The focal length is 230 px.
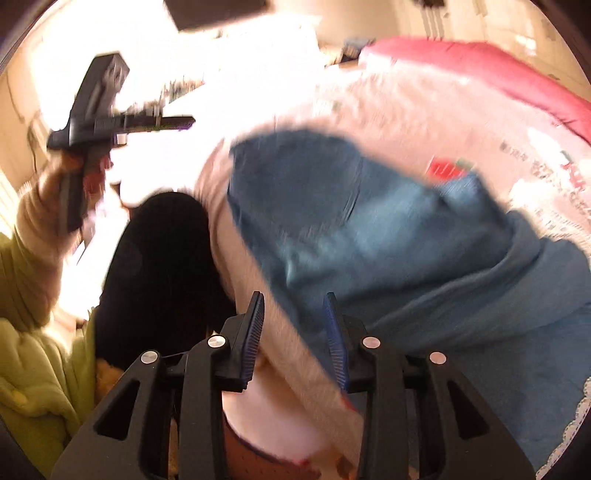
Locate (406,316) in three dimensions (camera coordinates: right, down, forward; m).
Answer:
(0.070, 0.046, 0.123)

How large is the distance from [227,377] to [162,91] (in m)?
1.775

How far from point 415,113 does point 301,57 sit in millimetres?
1495

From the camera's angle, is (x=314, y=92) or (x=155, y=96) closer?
(x=314, y=92)

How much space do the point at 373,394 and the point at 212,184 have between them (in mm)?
331

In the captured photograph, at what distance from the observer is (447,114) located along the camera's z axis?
271 mm

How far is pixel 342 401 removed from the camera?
110 millimetres

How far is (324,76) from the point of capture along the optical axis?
0.609m

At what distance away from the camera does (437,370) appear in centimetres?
5.5

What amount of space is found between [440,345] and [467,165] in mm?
209

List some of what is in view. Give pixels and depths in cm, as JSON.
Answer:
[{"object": "pants", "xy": [388, 236], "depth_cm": 15.2}]

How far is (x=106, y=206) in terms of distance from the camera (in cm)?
107.3

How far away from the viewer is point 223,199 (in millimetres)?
284

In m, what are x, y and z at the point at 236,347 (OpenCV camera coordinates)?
(-0.021, 0.039, 0.076)

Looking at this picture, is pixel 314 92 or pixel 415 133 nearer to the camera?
pixel 415 133

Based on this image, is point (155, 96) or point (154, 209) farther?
point (155, 96)

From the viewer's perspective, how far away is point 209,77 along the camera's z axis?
1.184 m

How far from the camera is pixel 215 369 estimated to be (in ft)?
0.210
